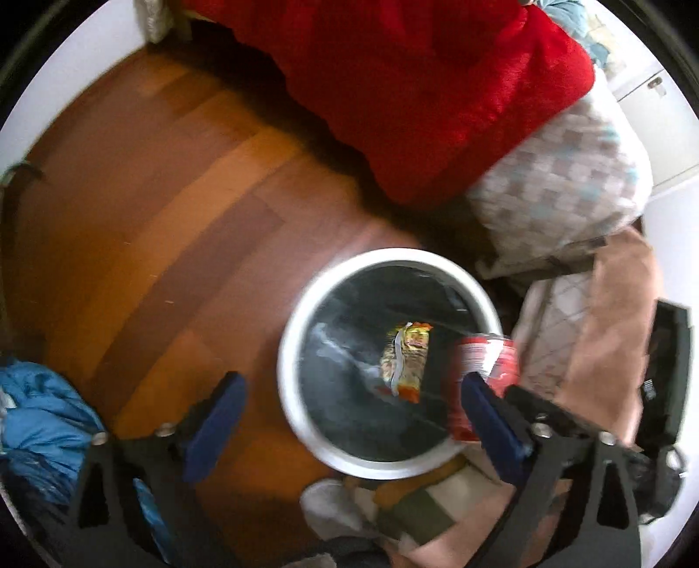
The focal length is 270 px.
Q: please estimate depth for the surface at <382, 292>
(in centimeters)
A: The depth is 35.7 centimeters.
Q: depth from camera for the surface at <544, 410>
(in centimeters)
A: Estimated at 12.0 centimeters.
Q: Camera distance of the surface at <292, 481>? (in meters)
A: It's 0.453 meters away.
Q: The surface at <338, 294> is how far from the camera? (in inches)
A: Roughly 12.3 inches.
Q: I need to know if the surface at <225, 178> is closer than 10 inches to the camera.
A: no
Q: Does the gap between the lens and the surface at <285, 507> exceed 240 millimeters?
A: yes
